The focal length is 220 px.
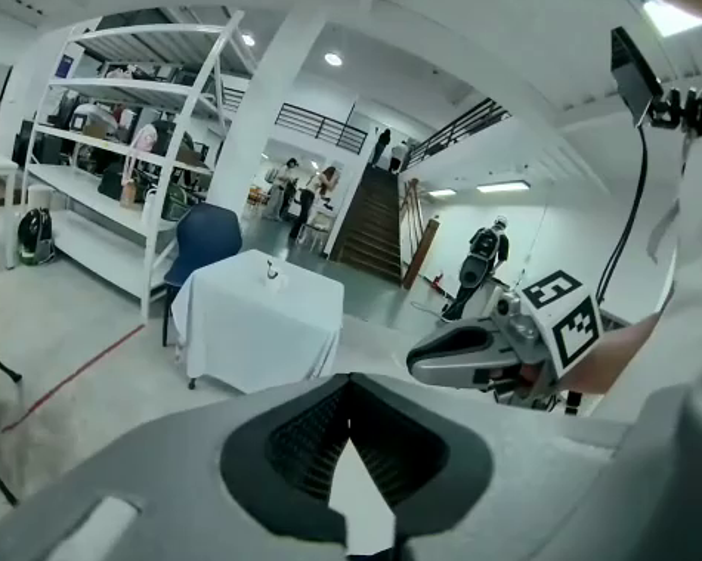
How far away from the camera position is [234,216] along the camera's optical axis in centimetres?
144.8

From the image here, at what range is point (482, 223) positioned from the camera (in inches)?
146.01

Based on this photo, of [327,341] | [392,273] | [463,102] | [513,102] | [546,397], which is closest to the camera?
[546,397]

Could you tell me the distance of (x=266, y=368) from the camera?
0.886 metres

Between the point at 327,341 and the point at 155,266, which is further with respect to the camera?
the point at 155,266

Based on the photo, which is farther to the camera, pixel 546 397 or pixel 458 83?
pixel 458 83

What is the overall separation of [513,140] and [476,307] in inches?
93.05

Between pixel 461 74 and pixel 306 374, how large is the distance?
2.464m

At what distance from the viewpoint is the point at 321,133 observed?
18.561ft

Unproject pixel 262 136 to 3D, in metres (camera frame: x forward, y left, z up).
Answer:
(1.432, 0.676, 1.082)

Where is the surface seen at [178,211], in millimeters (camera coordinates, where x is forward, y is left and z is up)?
(1321, 1237, 476)

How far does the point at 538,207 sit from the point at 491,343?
3.753m

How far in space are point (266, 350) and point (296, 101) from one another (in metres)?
7.211

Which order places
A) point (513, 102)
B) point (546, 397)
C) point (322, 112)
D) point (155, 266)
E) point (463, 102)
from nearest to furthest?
point (546, 397), point (155, 266), point (513, 102), point (463, 102), point (322, 112)

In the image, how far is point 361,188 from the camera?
345.9cm

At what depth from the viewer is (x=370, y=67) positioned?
4.429 meters

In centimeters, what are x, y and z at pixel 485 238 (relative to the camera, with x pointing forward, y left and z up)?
(273.3, -183.5, 56.1)

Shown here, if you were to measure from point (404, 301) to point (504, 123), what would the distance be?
2.671 meters

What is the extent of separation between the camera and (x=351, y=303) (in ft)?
7.623

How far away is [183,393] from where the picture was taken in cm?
93.8

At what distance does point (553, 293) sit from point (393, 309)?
250.5 centimetres

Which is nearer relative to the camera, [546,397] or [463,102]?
[546,397]

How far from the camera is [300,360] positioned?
878mm
